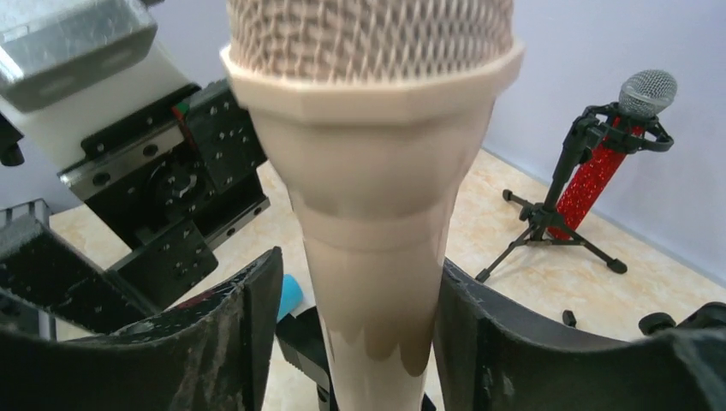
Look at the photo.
<question>Fingertips to the small black tripod stand at <588, 132>, what's the distance? Roughly is fine.</question>
<answer>Roughly 35 cm.</answer>
<question>How far should the hand move laterally to line up with the glittery red stick microphone at <649, 89>? Roughly is fine.</question>
<answer>31 cm to the right.</answer>
<question>How far does the arm still need to advance before the fingertips are even with the glittery red stick microphone at <649, 89>? Roughly is fine.</question>
<answer>Roughly 27 cm.</answer>
